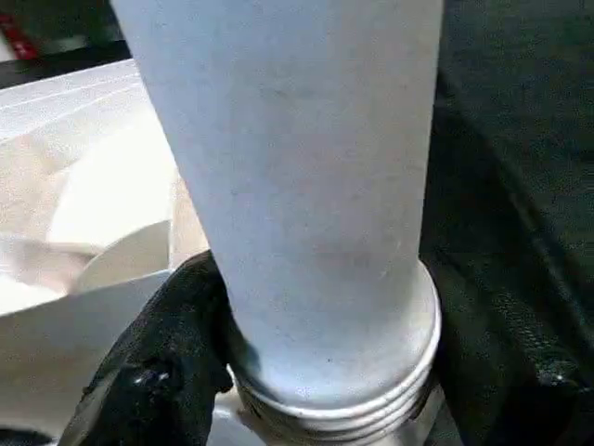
Does the camera see pixel column 324, row 111 at a greater distance than the threaded collar at column 344, row 412? Reply YES or NO. Answer: NO
Does the camera see pixel column 310, row 129 at a greater distance than pixel column 580, row 284? Reply YES or NO. Answer: NO
Does the camera see pixel column 364, row 376 at a greater distance than pixel column 339, row 203? Reply YES or NO. Answer: YES
What's the range from the camera to pixel column 121, row 382, in centimeters? Answer: around 6.0 centimetres
What distance is there between the threaded collar at column 344, row 412 and pixel column 324, row 111, in centimeters? Answer: around 6.2 centimetres
